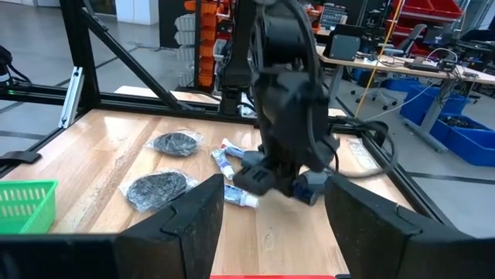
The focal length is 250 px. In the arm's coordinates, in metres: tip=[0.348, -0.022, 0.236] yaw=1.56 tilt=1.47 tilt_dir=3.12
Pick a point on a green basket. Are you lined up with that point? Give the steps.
Green basket: pixel (26, 196)
Going straight down, the gripper lands: below the picture
Error right in the picture: about -0.286 m
Error up in the picture: about 0.169 m
Picture right, in the arm's axes = (cos(yaw), sin(yaw)) = (cos(1.56), sin(1.56)) = (0.011, 1.000)
Picture up, in the arm's axes = (-sin(yaw), cos(yaw)) = (-1.000, 0.011)
Move = error right * picture right + error up * picture up = -0.286 * (0.011, 1.000) + 0.169 * (-1.000, 0.011) = (-0.172, -0.284) m
Target = tip + move = (0.348, -0.022) + (-0.172, -0.284) = (0.176, -0.306) m
Length of the move = sqrt((-0.172)^2 + (-0.284)^2) = 0.332 m
Lined up (within 0.02 m)? 0.332 >= 0.02, so no
